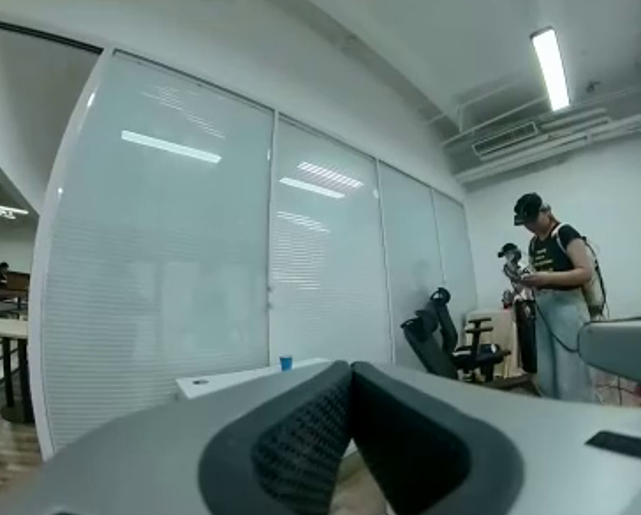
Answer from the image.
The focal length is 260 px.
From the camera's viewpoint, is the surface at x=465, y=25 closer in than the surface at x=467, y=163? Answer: Yes
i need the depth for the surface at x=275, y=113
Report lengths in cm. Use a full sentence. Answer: In this image, the depth of the surface at x=275, y=113 is roughly 163 cm.
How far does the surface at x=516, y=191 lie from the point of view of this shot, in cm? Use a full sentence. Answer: Relative to the camera, the surface at x=516, y=191 sits at a depth of 318 cm.
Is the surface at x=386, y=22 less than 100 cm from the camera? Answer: No
